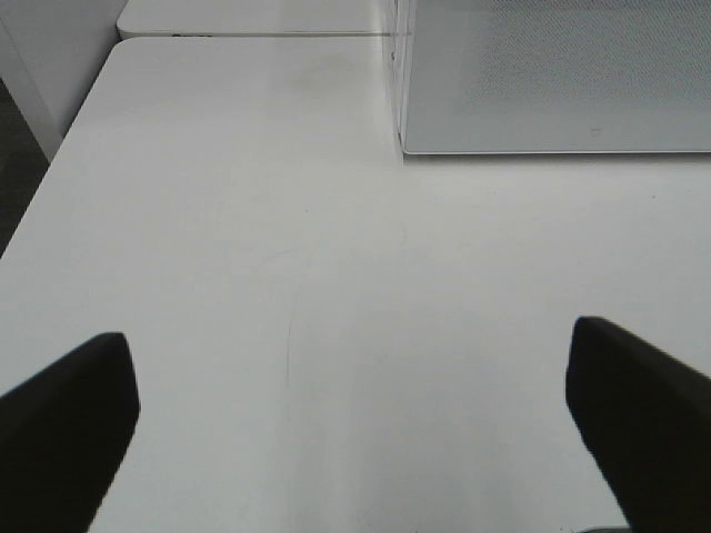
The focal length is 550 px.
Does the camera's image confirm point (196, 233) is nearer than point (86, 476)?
No

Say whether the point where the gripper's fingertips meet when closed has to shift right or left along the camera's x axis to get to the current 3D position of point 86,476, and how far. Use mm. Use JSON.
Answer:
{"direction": "left", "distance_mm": 49}

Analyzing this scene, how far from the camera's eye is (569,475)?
1.099ft

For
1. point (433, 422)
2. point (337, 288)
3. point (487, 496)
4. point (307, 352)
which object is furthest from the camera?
point (337, 288)

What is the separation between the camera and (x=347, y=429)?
0.36 metres

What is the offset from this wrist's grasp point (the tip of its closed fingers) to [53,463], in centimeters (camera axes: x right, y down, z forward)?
(-4.9, 0.5, -3.0)

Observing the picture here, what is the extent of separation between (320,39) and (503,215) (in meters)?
0.35

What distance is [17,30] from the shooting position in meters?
0.51

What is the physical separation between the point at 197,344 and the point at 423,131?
263 mm

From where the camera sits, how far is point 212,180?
517mm

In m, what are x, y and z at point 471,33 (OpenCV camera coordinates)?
(0.090, -0.159, 0.422)

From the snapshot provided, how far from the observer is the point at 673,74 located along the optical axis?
17.62 inches

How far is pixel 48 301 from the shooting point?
0.43 metres

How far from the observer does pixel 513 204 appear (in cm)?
48.5

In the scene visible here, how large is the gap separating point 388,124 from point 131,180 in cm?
25.8

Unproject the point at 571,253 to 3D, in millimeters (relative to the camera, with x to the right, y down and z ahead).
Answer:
(177, 9, 448)

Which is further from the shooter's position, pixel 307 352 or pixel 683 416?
pixel 307 352

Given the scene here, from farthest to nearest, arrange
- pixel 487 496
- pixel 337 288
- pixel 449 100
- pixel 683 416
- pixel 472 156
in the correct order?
1. pixel 472 156
2. pixel 449 100
3. pixel 337 288
4. pixel 487 496
5. pixel 683 416

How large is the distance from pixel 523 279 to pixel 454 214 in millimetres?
85

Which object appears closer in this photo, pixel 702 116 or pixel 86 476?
pixel 86 476

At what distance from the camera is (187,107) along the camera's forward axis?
0.60 meters

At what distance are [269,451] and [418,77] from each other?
11.99 inches

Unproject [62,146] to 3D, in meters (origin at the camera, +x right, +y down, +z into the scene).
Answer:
(-0.292, -0.097, 0.556)

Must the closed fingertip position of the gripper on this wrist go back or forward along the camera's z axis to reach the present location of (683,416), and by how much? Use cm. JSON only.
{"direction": "back", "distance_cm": 3.6}

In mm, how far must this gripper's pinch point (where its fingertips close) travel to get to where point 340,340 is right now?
282

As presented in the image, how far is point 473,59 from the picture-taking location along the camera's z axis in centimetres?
43.8
